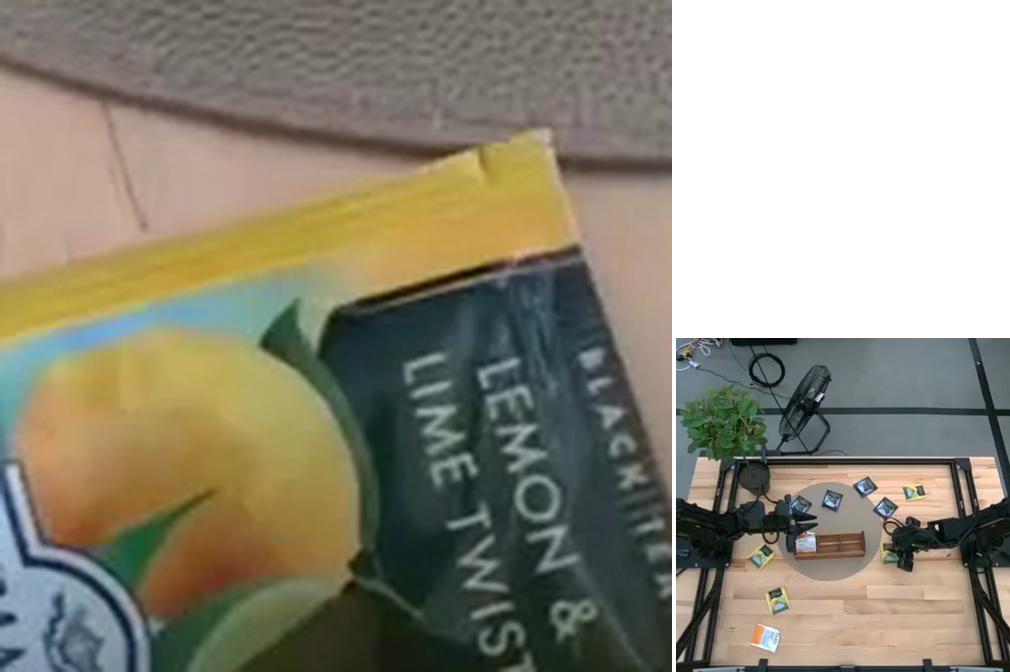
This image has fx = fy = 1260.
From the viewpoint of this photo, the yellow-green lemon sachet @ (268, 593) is 102 mm away.
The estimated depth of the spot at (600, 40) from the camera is 114 mm.
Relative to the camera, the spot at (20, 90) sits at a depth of 118 mm.
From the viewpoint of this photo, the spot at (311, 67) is 116 mm away.
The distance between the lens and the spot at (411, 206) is 109 mm.
